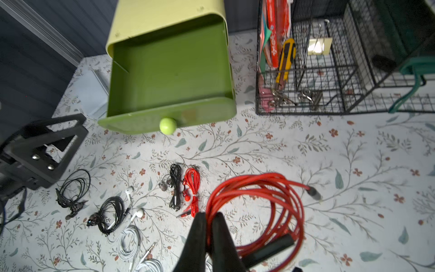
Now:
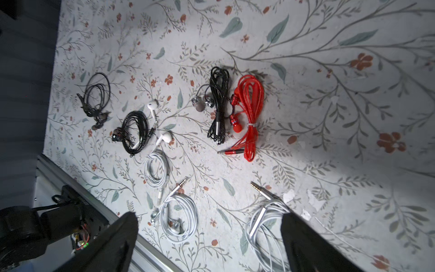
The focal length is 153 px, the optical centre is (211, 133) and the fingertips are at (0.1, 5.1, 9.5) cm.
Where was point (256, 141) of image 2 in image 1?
[198, 205]
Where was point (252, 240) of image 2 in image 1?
out of view
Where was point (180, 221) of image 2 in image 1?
out of view
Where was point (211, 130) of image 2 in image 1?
[171, 202]
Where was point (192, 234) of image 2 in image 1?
out of view
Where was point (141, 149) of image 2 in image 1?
[116, 227]
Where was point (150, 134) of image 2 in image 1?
[126, 213]
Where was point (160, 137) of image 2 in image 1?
[135, 214]
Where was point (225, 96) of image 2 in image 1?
[179, 180]
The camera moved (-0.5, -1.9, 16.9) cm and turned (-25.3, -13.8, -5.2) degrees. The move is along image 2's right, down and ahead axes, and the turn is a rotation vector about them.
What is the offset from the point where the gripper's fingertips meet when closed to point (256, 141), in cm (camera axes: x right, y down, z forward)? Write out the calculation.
In image 1: (198, 205)
Lens distortion: small, but non-square pixels can throw off triangulation
Estimated depth ≈ 19.6 cm
Right of the camera = (x - centre x) × depth / focal length = (256 - 211) × 19.6 / 153 = 5.8 cm
Down from the camera = (y - centre y) × depth / focal length = (141 - 133) × 19.6 / 153 = 1.0 cm
Offset = (right, down, depth) - fingertips = (5.8, 1.0, 19.6) - (0.1, 5.1, 9.5) = (5.7, -4.1, 10.1) cm
Between the fingers? no
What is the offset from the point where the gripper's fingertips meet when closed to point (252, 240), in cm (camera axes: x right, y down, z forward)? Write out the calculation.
In image 1: out of view, so can't triangulate
Estimated depth ≈ 18.6 cm
Right of the camera ≈ 5.1 cm
Down from the camera ≈ 12.2 cm
Offset = (right, down, depth) - fingertips = (5.1, 12.2, 18.6) - (0.1, 5.1, 9.5) = (5.0, 7.1, 9.1) cm
Between the fingers? no
